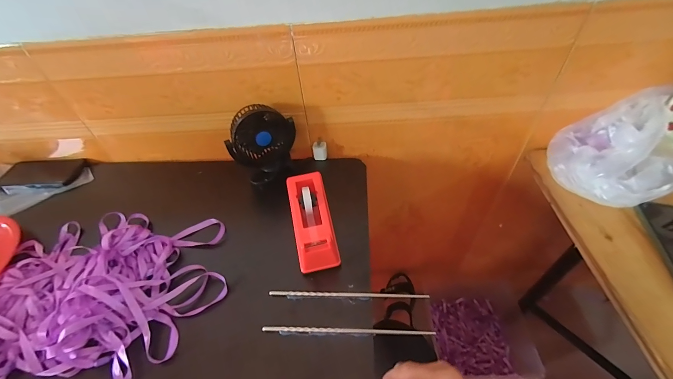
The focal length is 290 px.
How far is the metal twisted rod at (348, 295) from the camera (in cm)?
41.2
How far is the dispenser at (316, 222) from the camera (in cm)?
46.3
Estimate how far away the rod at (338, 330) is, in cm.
38.1
